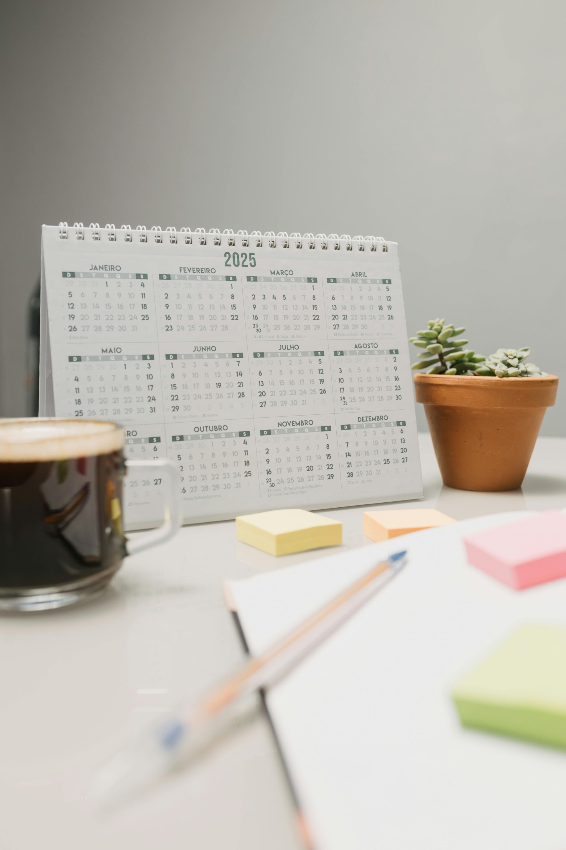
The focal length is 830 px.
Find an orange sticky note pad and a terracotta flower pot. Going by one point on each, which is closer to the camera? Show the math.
Orange sticky note pad: pixel (401, 522), depth ≈ 40.7 cm
Terracotta flower pot: pixel (485, 426), depth ≈ 49.6 cm
Compare the depths: 40.7 < 49.6
Answer: orange sticky note pad
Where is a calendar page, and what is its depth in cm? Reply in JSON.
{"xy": [233, 364], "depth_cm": 47.6}
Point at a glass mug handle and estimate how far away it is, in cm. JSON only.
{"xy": [168, 506], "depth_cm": 36.1}
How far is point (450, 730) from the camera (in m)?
0.246
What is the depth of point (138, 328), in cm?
45.9
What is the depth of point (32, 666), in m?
0.299
